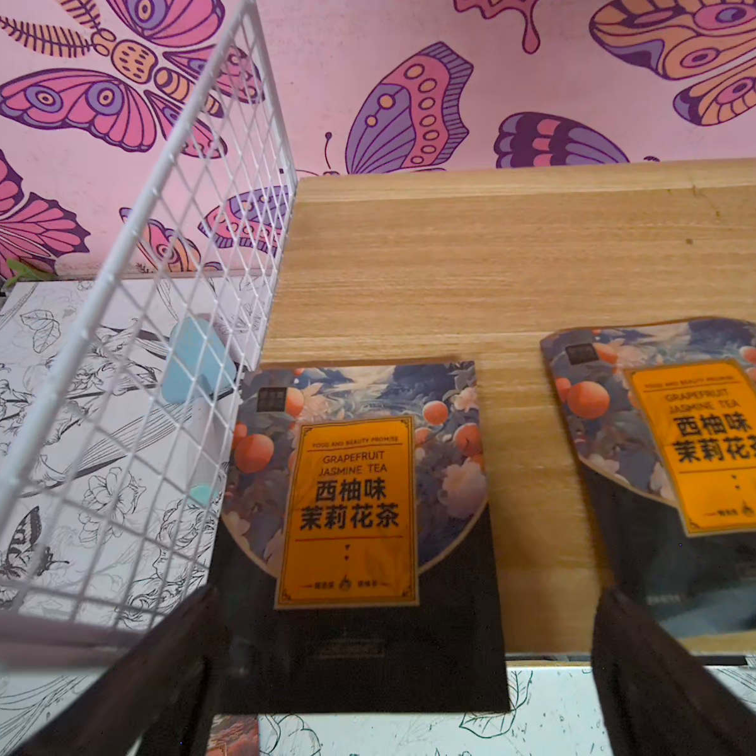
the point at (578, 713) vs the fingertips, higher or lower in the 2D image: lower
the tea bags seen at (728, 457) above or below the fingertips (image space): above
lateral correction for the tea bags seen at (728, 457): 0.10 m to the right
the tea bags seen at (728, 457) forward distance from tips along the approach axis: 0.04 m
